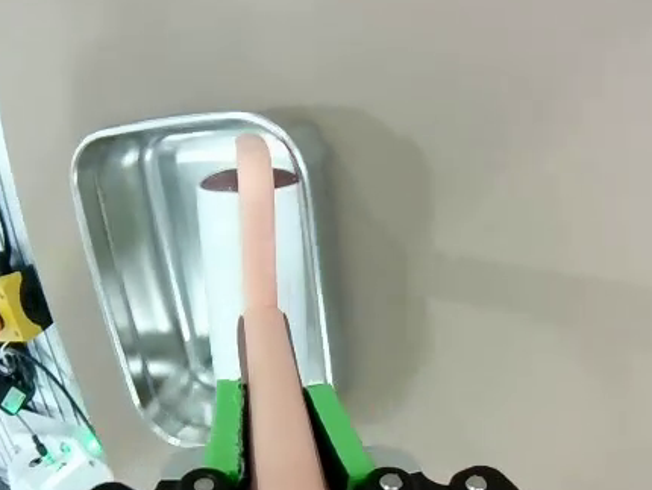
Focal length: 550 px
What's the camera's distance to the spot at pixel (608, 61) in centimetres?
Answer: Roughly 20.8 centimeters.
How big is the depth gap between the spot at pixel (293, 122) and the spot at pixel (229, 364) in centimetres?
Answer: 4.3 centimeters farther.
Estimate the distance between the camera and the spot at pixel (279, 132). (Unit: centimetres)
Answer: Roughly 21.2 centimeters from the viewpoint.
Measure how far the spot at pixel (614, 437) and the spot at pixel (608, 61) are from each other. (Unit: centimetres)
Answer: approx 19.8 centimeters
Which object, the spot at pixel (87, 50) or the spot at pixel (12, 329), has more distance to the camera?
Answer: the spot at pixel (12, 329)
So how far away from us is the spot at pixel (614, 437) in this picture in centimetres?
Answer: Looks like 26.6 centimeters.
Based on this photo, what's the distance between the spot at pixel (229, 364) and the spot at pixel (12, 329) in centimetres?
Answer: 45.8 centimeters
